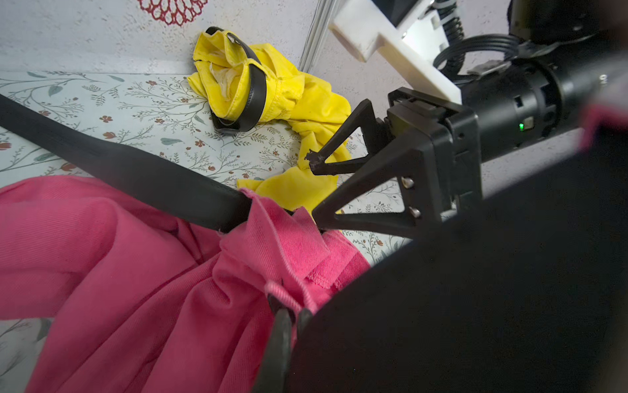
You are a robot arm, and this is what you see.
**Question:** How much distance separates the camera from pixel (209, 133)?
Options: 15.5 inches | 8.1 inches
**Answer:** 15.5 inches

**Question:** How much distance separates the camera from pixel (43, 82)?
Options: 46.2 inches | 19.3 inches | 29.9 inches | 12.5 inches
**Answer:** 12.5 inches

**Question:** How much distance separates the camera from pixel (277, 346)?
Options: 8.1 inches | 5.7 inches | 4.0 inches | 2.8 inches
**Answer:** 2.8 inches

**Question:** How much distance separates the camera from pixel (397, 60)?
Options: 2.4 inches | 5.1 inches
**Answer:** 5.1 inches

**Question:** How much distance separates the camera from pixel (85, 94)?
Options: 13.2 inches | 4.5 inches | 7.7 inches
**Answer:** 13.2 inches

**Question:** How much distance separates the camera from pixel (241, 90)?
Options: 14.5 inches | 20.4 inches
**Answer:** 14.5 inches

